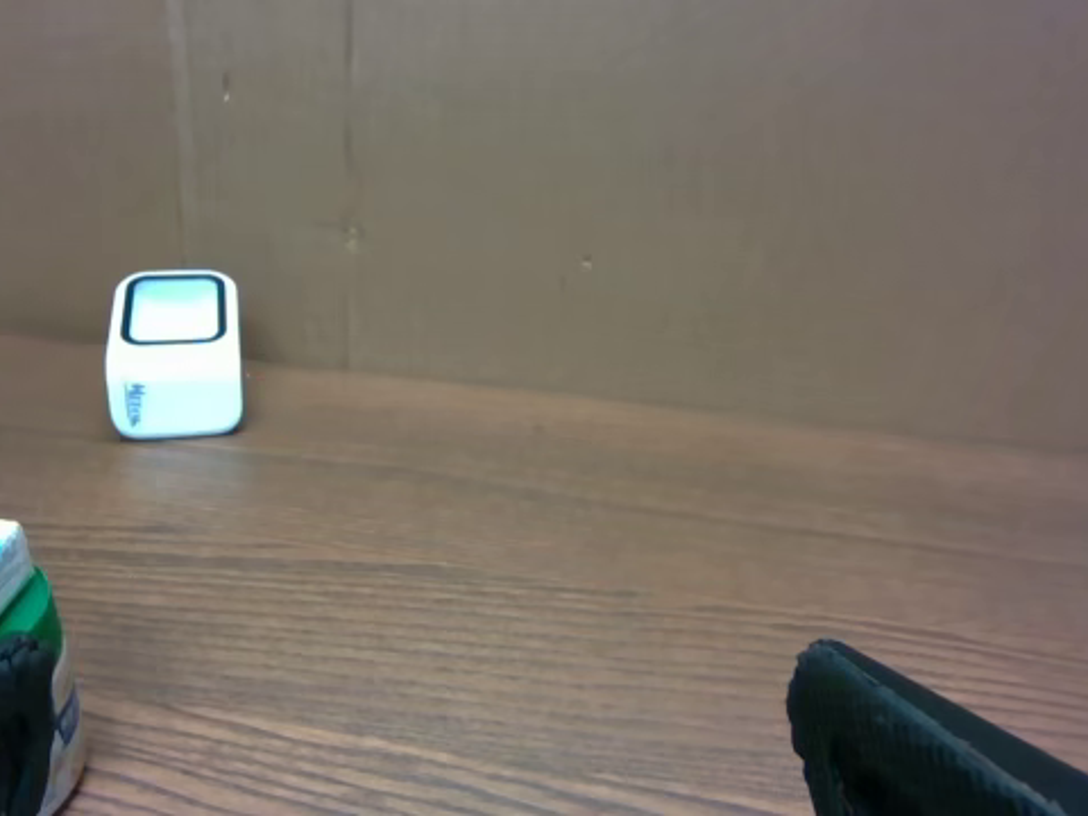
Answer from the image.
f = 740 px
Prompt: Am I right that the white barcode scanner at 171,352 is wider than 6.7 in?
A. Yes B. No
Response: B

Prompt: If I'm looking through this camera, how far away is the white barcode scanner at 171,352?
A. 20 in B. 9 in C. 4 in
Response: A

